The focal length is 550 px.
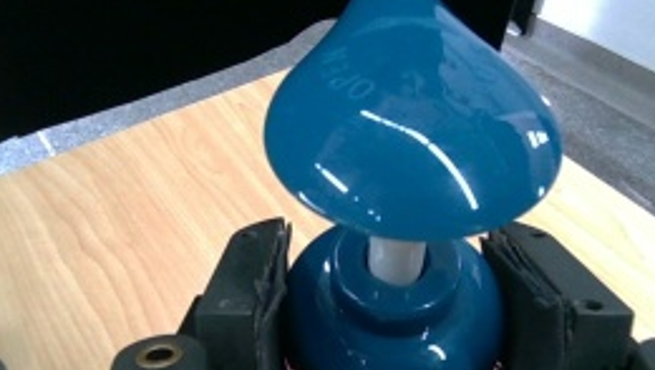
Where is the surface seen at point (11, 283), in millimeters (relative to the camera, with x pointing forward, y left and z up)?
(398, 231, -72)

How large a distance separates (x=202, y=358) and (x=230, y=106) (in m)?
0.503

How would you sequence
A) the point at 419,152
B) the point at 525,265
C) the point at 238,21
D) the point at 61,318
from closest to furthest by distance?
the point at 419,152
the point at 525,265
the point at 61,318
the point at 238,21

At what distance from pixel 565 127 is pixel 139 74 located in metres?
1.138

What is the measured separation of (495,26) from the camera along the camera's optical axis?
1.430 metres

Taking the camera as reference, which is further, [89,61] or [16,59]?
[89,61]

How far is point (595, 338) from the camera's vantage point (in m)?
0.067

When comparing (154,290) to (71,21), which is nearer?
(154,290)

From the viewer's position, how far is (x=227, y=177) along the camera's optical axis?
1.561 ft

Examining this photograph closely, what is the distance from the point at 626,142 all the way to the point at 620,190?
19.6cm

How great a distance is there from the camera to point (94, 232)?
1.417 feet

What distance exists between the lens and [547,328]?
0.071 m

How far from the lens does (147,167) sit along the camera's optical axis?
19.22 inches

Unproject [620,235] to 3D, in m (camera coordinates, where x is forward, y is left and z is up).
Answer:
(0.420, -0.230, -0.040)

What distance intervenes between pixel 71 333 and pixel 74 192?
14.3 centimetres

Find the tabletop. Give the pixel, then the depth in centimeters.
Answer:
[59, 242], 42.6 centimeters

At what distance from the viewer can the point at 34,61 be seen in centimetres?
120.1

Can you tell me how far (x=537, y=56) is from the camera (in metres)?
1.798
